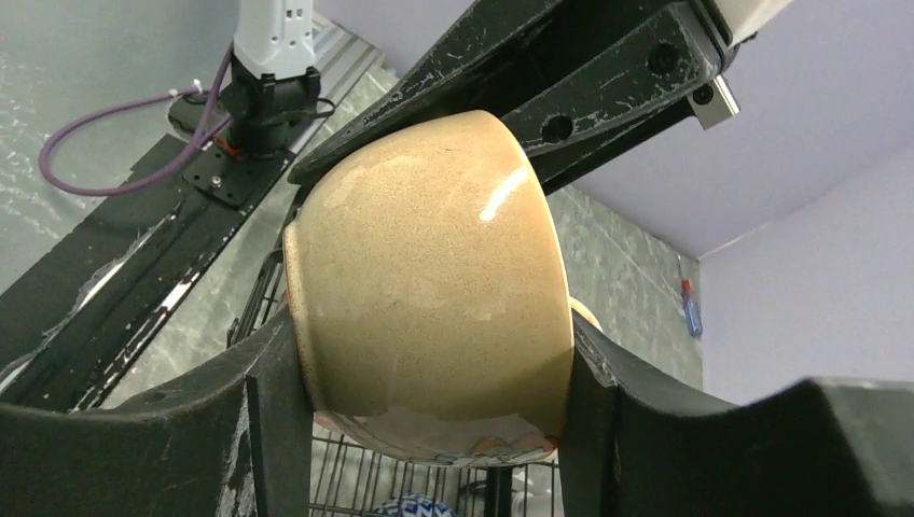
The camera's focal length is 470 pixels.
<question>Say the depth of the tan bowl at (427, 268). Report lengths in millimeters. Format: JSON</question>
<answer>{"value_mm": 104}</answer>
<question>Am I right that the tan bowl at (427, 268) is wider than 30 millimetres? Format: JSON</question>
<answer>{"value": true}</answer>
